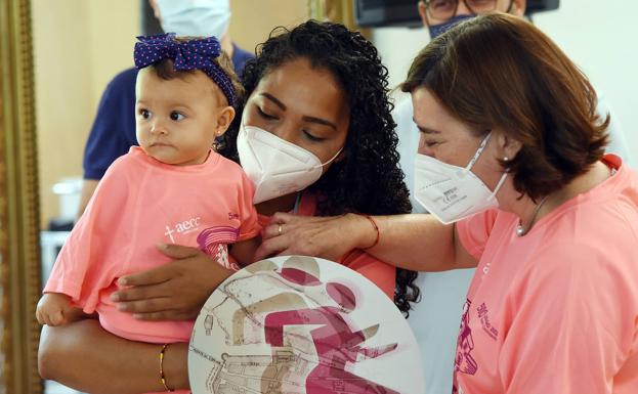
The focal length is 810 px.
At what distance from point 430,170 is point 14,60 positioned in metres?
1.72

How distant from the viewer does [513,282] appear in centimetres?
120

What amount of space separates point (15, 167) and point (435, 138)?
1.75 meters

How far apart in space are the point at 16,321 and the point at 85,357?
1411mm

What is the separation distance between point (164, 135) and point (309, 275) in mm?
353

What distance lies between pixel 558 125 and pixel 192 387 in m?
0.70

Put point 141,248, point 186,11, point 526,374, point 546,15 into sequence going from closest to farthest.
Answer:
point 526,374 → point 141,248 → point 186,11 → point 546,15

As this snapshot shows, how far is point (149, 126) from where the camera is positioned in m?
1.41

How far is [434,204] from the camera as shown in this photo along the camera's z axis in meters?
1.41

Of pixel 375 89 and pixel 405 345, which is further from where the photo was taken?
pixel 375 89

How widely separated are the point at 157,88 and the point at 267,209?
1.24ft

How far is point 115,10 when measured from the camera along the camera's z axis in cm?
257

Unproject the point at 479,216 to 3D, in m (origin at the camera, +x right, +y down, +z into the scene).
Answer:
(0.31, 0.04, 1.56)

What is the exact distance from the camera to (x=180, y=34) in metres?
2.40

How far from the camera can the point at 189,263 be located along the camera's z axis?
4.50 ft

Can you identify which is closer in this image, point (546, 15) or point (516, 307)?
point (516, 307)

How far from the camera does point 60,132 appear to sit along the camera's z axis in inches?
103

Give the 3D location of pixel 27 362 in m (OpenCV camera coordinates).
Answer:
(-0.96, 0.55, 2.68)

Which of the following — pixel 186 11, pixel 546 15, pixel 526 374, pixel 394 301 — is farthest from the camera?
pixel 546 15

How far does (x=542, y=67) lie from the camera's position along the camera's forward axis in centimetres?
120

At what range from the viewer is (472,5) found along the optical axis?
238cm

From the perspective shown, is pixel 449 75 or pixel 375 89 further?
pixel 375 89

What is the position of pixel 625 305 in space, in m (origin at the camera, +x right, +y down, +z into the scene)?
(0.42, 0.15, 1.11)
